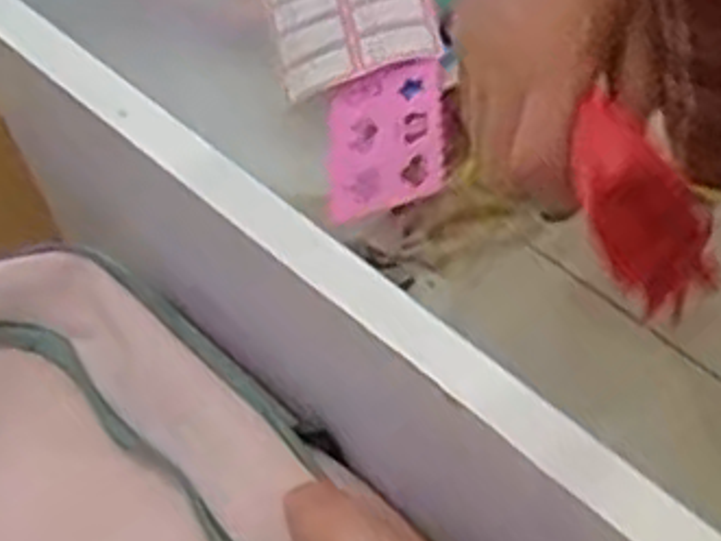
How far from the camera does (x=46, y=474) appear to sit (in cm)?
30.9

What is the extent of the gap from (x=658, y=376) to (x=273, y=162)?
0.708ft

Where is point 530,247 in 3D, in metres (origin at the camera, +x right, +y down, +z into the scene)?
(0.086, -0.012, 0.611)

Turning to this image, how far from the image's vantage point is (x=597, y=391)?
1.835 feet

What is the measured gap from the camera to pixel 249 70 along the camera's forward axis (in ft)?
2.364

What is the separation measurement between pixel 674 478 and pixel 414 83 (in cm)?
24.1

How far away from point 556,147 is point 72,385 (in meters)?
0.178

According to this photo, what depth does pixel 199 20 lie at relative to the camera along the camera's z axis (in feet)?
2.381

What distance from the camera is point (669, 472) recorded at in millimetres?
524

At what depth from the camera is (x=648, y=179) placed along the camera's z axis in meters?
0.316

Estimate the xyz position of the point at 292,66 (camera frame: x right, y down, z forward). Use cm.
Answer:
(-3.3, -10.7, 65.6)

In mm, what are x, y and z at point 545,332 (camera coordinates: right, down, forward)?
(89, 30, 581)

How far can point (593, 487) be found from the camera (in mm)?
214

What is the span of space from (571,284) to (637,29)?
0.198m

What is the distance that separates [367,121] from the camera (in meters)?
0.621

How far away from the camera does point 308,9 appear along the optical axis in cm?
69.3

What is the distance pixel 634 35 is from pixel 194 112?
13.84 inches
